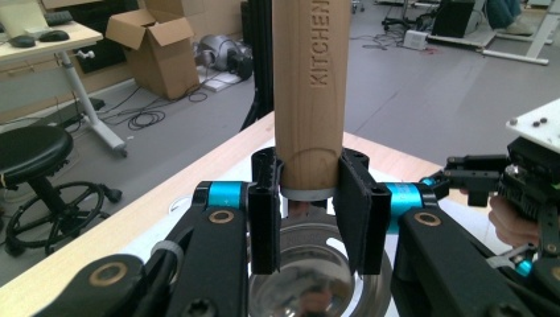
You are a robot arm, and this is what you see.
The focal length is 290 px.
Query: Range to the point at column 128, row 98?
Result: about 2.15 m
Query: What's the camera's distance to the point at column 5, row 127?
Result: about 1.84 m
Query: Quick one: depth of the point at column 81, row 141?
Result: about 1.69 m
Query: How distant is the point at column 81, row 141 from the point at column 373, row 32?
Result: about 3.15 m
